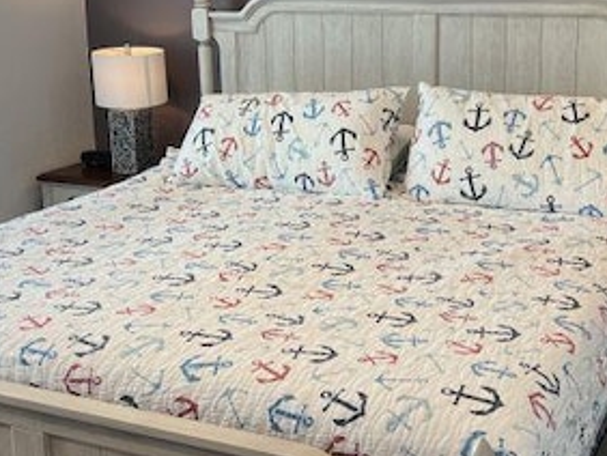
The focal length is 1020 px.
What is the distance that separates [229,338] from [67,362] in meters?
0.33

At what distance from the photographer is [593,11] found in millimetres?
3273

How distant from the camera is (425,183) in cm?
324

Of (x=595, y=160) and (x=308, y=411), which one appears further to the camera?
(x=595, y=160)

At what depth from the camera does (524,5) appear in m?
3.38

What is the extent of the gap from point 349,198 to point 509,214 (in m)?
0.53

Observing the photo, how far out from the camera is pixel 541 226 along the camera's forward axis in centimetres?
290

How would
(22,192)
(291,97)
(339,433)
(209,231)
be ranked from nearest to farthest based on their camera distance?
(339,433) < (209,231) < (291,97) < (22,192)

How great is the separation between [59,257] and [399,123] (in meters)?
1.36

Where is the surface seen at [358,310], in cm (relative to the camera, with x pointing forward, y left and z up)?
(228, -12, -18)

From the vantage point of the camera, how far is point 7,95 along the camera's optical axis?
408cm

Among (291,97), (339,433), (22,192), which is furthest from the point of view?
(22,192)

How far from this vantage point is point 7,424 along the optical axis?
2.09m

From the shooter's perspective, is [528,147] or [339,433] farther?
[528,147]

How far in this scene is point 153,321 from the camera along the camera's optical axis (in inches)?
87.9

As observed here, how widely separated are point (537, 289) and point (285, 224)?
88 centimetres

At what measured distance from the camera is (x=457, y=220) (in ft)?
9.88

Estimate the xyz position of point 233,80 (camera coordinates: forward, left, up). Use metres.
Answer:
(3.98, 0.27, 0.58)

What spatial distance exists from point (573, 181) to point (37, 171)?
2.28 m

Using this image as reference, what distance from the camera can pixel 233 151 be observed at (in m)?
3.48

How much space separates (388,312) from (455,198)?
3.32 feet

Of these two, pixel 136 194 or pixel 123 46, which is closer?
pixel 136 194

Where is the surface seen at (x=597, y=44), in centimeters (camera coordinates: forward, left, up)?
(329, -97, 61)
